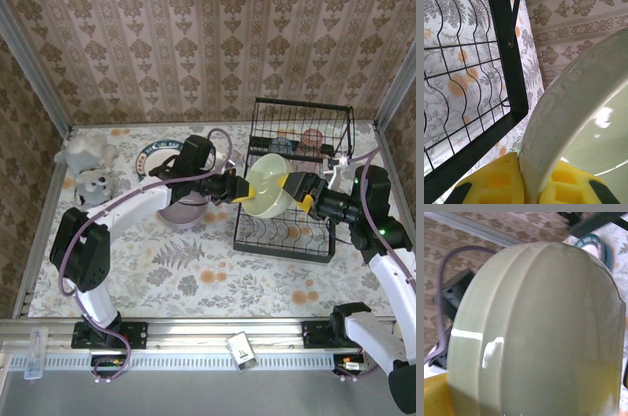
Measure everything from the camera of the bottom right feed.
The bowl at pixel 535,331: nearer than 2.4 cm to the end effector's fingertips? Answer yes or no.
no
